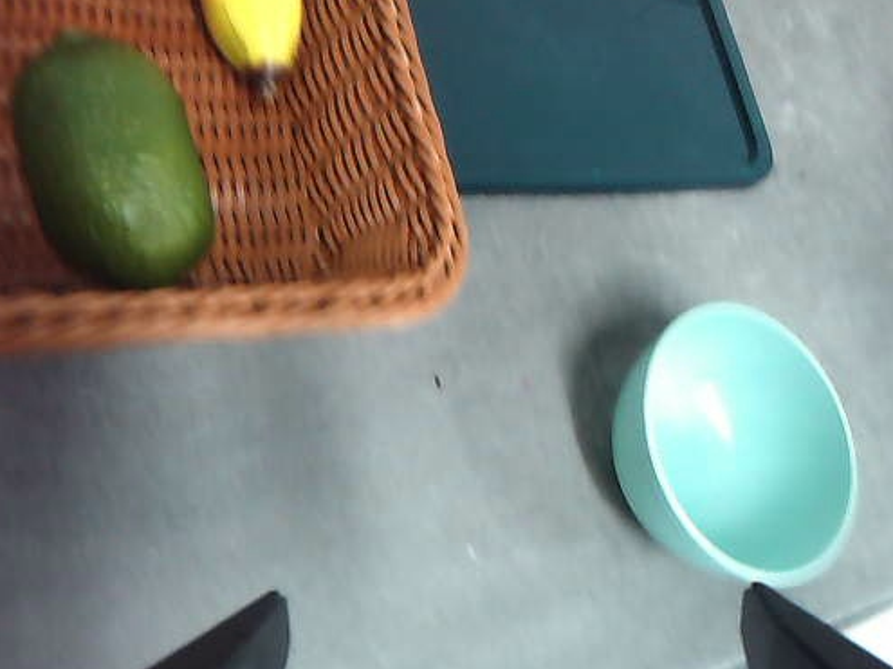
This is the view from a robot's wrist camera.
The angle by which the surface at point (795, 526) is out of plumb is 23°.
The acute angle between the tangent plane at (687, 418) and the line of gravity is 90°.
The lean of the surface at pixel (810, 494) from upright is 22°.
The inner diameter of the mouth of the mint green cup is 11.5 cm.
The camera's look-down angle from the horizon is 57°.
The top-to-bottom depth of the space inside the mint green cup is 5.3 cm.
